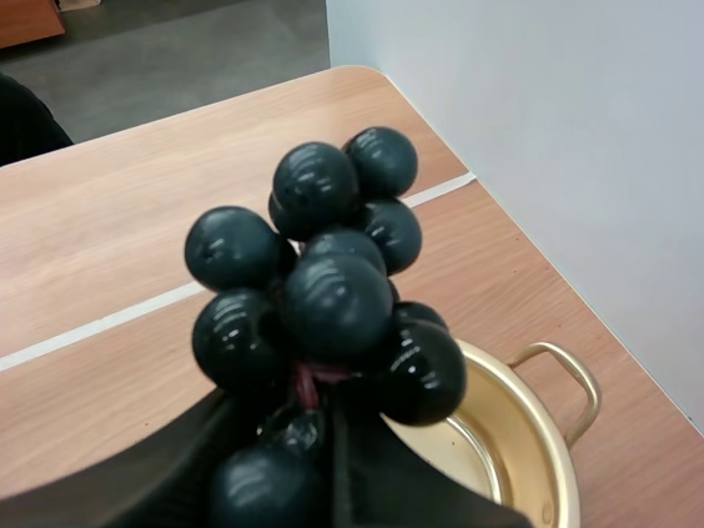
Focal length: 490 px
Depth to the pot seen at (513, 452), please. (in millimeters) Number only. 271
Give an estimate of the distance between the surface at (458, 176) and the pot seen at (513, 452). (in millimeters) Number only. 275
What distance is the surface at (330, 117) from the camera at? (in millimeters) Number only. 517
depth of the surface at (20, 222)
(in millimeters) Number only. 432
